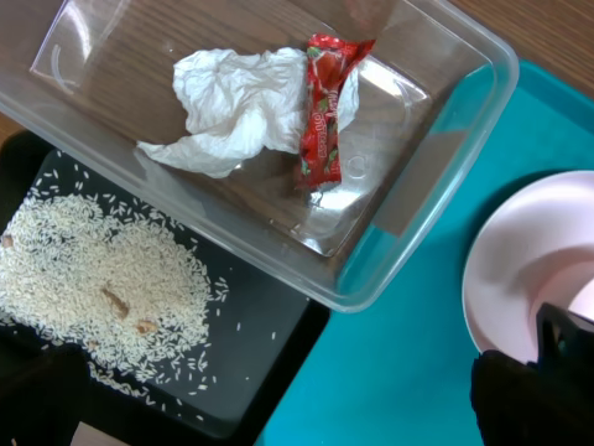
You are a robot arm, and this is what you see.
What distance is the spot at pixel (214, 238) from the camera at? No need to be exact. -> 24 cm
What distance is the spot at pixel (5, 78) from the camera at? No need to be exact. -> 26 cm
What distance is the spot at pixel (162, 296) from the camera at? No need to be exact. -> 33 cm
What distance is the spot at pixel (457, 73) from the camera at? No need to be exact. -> 28 cm
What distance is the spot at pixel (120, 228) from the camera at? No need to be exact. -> 32 cm
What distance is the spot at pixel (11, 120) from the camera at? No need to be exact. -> 31 cm
